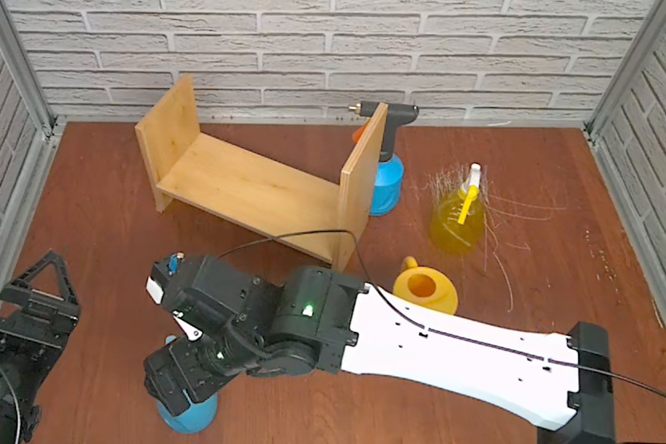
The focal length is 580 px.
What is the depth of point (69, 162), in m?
1.17
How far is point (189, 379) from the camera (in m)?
0.58
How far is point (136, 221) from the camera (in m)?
1.07
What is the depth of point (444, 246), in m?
1.04
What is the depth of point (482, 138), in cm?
122.1
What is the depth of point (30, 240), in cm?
104.6
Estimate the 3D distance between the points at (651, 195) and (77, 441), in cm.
107.8
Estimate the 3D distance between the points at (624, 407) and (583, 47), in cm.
65.2
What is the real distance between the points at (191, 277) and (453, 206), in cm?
59.4
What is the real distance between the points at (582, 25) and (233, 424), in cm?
93.2
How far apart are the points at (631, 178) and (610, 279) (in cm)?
26.7
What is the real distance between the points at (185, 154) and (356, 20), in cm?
40.4
